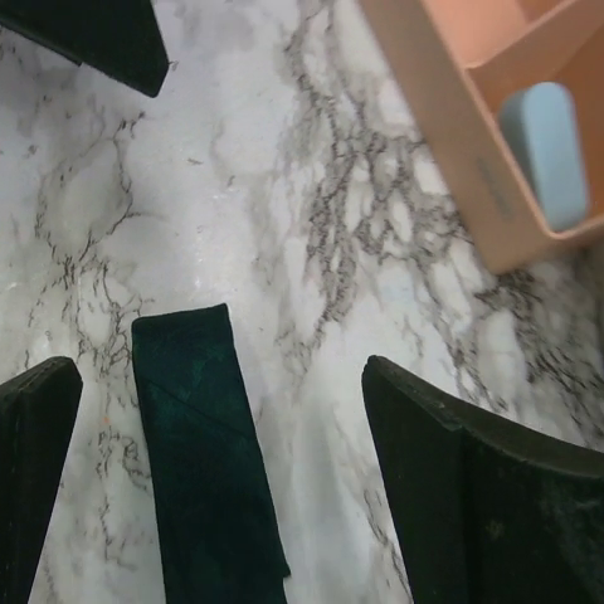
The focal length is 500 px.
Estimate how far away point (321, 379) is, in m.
0.208
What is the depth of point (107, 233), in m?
0.220
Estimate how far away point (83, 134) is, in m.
0.233
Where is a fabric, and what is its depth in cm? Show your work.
Pixel: (223, 556)
Endpoints: (151, 468), (261, 453)
Apparent size = √((261 - 151)² + (468 - 453)²) = 111 px
Actual size ≈ 3.6 cm
Distance from the camera = focal length × actual size / apparent size = 500 × 3.6 / 111 = 16.2 cm
